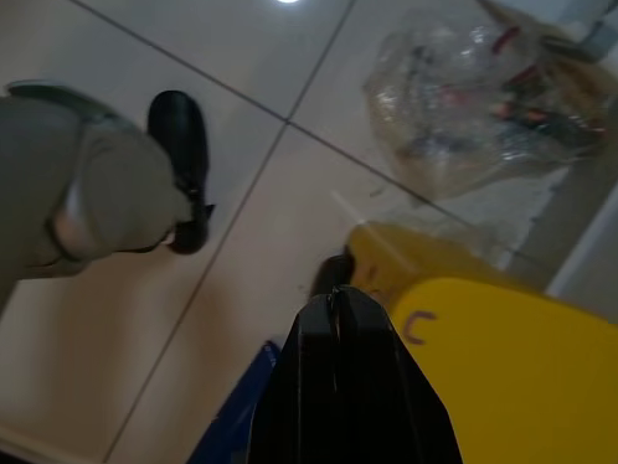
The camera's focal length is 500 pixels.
Operator: Report the depth value at the surface at 377,318. (Unit: inches) Reply in plain English.
Robot: 3.4 in, roughly.
Operator: How far do you reckon the surface at 279,186 is from the surface at 449,180 (inches)? Reply in plain English.
Robot: Roughly 8.3 in in a straight line.
Operator: If you measured straight from the surface at 348,261 to the surface at 391,341 with a ruler, what would you get (inches)? Reply in plain English.
Robot: Best guess: 22.3 in.
Operator: How far is the surface at 109,444 from me, looking through this camera (inches)? Reply in plain English.
Robot: About 27.5 in.
Operator: Could you estimate how far the surface at 391,341 is from the camera (inches)? Reply in plain English.
Robot: 3.2 in, roughly.
